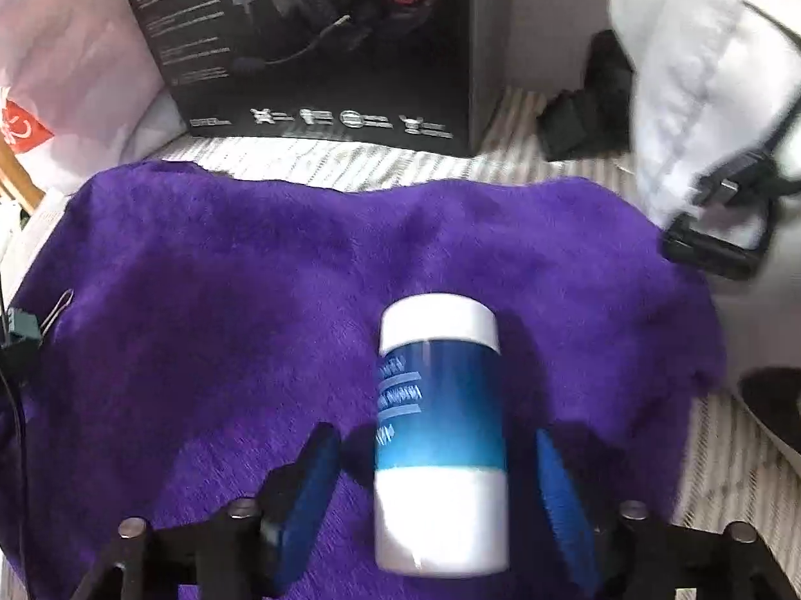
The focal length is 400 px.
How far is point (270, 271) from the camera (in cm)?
15.7
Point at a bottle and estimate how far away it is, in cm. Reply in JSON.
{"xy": [442, 480], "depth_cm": 8.9}
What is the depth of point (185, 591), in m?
0.102
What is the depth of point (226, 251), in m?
0.162
